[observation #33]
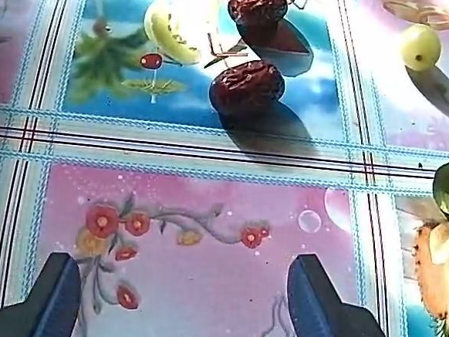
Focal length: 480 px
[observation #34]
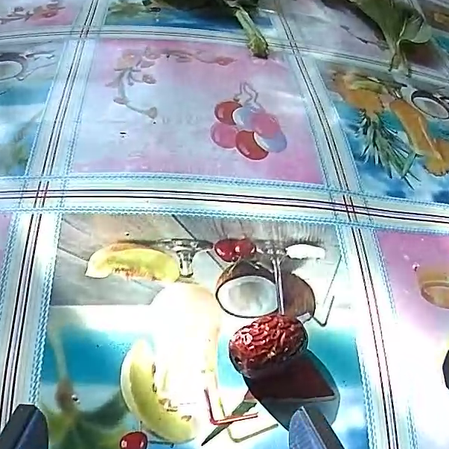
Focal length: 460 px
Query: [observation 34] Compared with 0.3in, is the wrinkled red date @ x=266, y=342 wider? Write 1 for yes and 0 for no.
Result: 1
